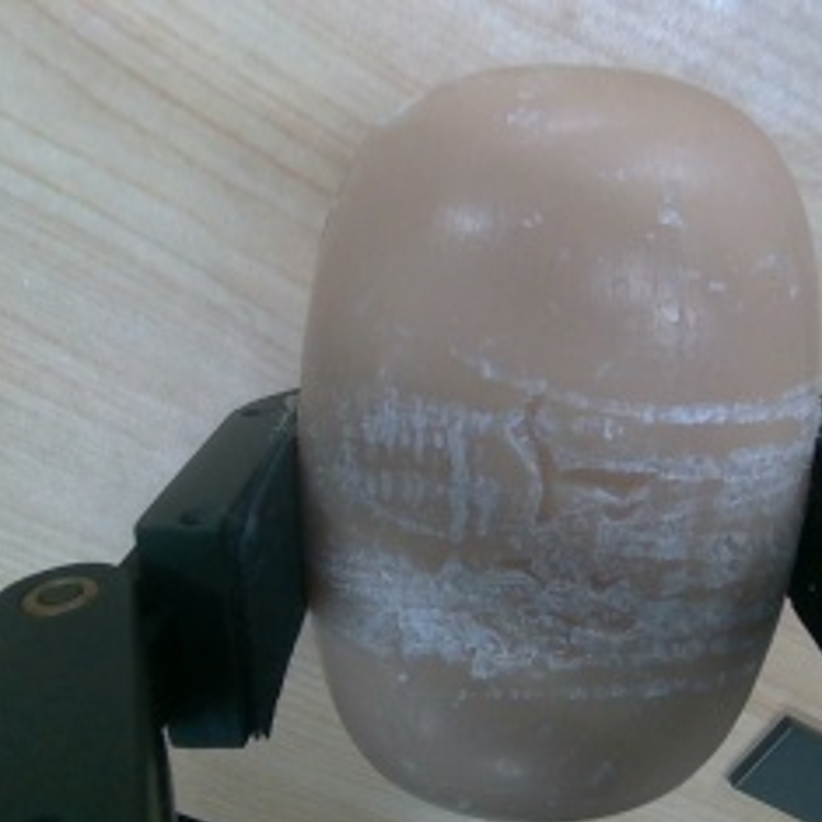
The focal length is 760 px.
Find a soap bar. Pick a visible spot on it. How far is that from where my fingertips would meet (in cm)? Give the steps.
Where the fingertips would meet: pixel (559, 463), depth ~ 11.2 cm
Soap bar: pixel (557, 390), depth ~ 7.0 cm
Forward = object depth - fingertip depth = 7.0 - 11.2 = -4.2 cm
Right of the fingertips ~ -0.3 cm
Down from the fingertips ~ -0.9 cm
Straight-line distance = sqrt(forward**2 + right**2 + down**2) = sqrt((-4.2)**2 + (-0.3)**2 + (-0.9)**2) = 4.3 cm
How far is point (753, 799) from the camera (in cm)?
17.1
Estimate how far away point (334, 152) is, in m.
0.120
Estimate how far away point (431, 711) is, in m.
0.080
